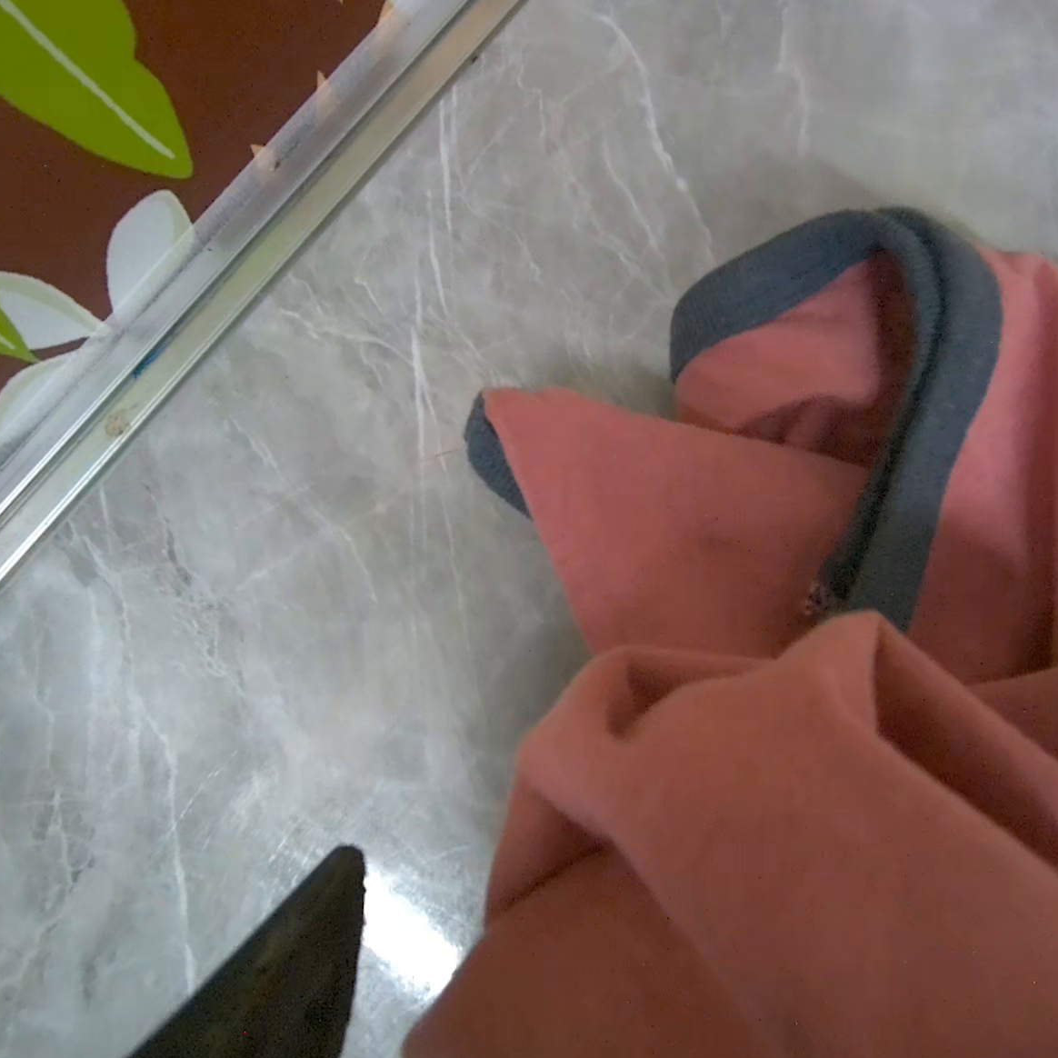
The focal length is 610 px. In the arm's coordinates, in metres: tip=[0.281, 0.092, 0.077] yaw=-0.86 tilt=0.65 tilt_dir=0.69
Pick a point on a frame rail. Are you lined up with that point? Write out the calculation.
Frame rail: pixel (12, 444)
Spot straight below the gripper: (589, 796)
Offset right in the image ≈ -0.206 m
Offset up in the image ≈ 0.106 m
Image right, in the arm's axes = (cos(yaw), sin(yaw)) = (cos(-0.86), sin(-0.86)) = (0.652, -0.758)
Image up, in the arm's axes = (-sin(yaw), cos(yaw)) = (0.758, 0.652)
Move = offset right · image right + offset up · image up = -0.206 · (0.652, -0.758) + 0.106 · (0.758, 0.652) = (-0.054, 0.225) m
Target = tip + move = (0.281, 0.092) + (-0.054, 0.225) = (0.227, 0.317) m
Length of the move = √((-0.054)² + 0.225²) = 0.231 m
Lined up (within 0.02 m)? 0.231 ≥ 0.02, so no
